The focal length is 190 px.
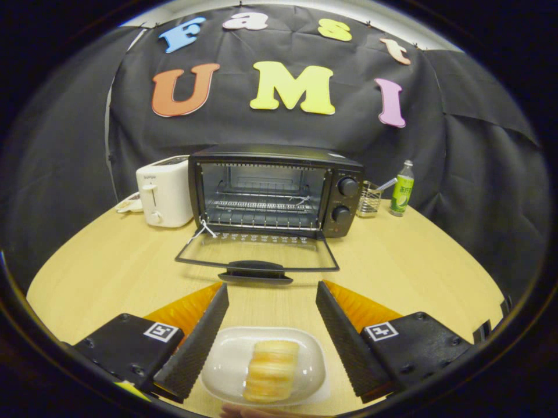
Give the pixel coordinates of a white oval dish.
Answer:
(229, 360)

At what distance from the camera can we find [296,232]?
1.295 feet

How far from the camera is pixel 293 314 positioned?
0.723ft

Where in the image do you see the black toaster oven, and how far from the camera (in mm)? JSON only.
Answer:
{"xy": [275, 188], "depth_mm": 556}

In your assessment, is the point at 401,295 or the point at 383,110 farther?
the point at 383,110

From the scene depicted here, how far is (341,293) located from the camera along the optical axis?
0.119 meters

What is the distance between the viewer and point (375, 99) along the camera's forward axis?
2.110 ft

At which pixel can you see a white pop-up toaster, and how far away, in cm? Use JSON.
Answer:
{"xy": [164, 193], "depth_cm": 35.3}

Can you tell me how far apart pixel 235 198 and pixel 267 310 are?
0.327m

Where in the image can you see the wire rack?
(264, 213)

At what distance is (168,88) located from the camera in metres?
0.545

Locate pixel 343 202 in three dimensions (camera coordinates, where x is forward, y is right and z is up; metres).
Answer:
(0.358, 0.127, 0.014)

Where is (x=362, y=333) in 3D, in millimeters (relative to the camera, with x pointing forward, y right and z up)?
(65, 41, -67)

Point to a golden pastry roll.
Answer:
(271, 370)

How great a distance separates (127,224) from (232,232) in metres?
0.306

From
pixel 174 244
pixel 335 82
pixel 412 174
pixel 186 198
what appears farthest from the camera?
pixel 335 82

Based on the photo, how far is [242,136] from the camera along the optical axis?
666mm

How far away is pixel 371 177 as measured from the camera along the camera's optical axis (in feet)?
2.547

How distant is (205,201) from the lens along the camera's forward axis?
0.369 m

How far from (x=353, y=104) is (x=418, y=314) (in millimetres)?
865

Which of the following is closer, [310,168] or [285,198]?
[310,168]

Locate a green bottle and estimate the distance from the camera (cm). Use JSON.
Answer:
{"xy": [402, 188], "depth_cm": 51.7}

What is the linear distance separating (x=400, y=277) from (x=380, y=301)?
0.089 m
